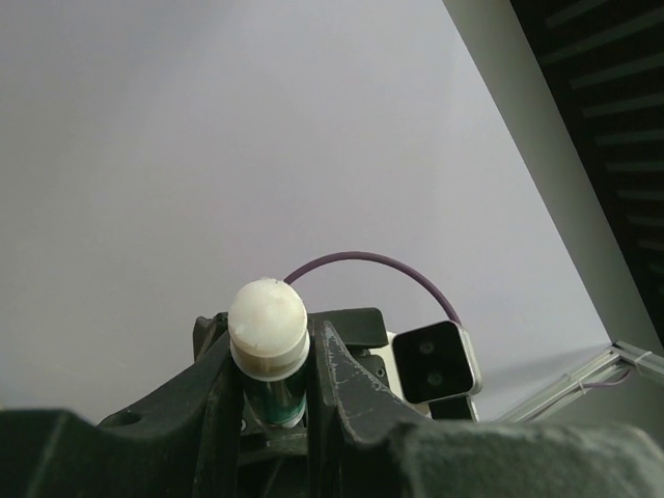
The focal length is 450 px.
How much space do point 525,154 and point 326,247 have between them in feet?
6.536

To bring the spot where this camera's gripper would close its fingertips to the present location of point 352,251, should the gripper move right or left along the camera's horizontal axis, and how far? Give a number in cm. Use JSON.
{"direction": "right", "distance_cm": 4.8}

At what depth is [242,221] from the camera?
71.4 cm

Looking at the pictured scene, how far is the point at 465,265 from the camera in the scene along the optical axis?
0.776m

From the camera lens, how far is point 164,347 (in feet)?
2.362

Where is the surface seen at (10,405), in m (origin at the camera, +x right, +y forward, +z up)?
(-0.526, 0.691, -0.256)

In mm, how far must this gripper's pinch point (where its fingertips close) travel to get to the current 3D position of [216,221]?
591

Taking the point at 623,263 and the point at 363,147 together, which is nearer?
the point at 363,147

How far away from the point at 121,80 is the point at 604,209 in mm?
2568

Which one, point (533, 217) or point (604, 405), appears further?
point (604, 405)

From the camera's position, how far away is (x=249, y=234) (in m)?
0.718

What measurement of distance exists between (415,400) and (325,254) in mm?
493

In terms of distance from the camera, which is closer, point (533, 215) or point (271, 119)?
point (271, 119)

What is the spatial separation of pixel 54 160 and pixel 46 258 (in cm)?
15.5

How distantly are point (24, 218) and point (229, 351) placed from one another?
719mm

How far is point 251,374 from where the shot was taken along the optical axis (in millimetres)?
107

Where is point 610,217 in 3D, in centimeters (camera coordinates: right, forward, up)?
(150.9, 248.9, 17.1)

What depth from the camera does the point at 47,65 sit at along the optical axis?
0.647m

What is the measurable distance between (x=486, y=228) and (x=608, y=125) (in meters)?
1.848

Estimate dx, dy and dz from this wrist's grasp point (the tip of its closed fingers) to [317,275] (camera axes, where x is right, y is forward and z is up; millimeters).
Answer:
(-8, 593, -18)

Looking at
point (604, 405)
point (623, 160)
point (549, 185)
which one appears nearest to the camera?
point (623, 160)

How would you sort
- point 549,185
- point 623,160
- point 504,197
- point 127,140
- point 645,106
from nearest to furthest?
1. point 127,140
2. point 504,197
3. point 645,106
4. point 623,160
5. point 549,185

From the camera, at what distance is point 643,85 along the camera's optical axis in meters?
1.926

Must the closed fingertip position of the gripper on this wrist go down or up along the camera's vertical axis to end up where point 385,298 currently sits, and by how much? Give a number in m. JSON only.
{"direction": "down", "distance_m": 0.058}

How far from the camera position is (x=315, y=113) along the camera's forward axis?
2.330ft

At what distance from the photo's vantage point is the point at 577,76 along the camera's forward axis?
2.187m

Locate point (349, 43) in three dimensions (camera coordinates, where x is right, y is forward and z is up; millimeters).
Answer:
(26, 704, 324)
